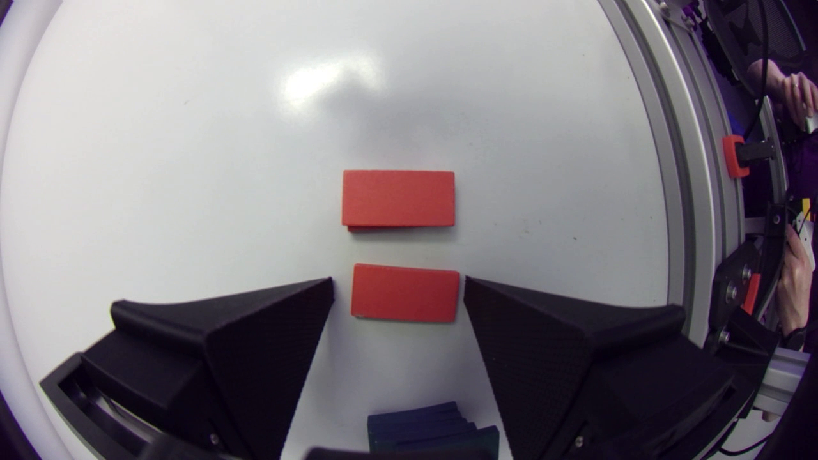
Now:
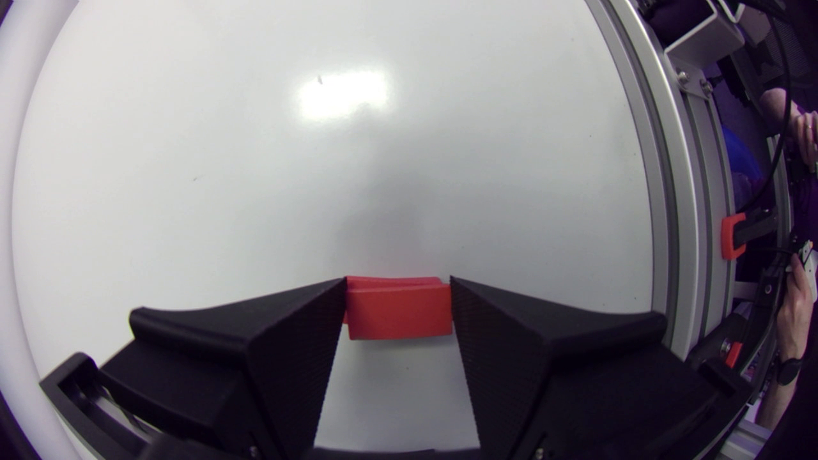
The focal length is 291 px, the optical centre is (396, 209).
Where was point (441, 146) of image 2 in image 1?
[440, 51]
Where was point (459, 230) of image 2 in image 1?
[466, 127]
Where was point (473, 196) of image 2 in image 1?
[477, 95]
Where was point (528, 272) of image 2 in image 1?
[542, 174]
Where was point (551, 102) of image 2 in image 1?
[541, 23]
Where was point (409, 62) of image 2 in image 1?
out of view
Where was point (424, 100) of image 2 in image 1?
[420, 15]
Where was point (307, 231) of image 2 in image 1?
[303, 133]
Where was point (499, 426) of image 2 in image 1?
on the gripper
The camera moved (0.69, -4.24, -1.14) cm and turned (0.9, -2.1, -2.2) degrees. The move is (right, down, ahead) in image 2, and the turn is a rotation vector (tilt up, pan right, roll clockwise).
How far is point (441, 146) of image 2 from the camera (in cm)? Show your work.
Same point in image 1: (440, 51)
Lens distortion: too large to triangulate
Depth by eye ~ 13.4 cm
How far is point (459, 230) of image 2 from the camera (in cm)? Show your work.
Same point in image 1: (466, 127)
Lens distortion: small
Without the rotation = (466, 127) rotated by (-0.9, 2.1, 2.2) degrees = (480, 134)
Parallax in y = 134 - 230 = -96 px
Pixels from centre = 134 - 209 = -75 px
Depth = (focal length * move down - pixels from centre * move ahead) / parallax = (291 * (-4.24) - (-75) * (-1.14)) / (-96) = (-1233.84 - 85.5) / (-96) = -1319.34 / (-96) = 13.7 cm
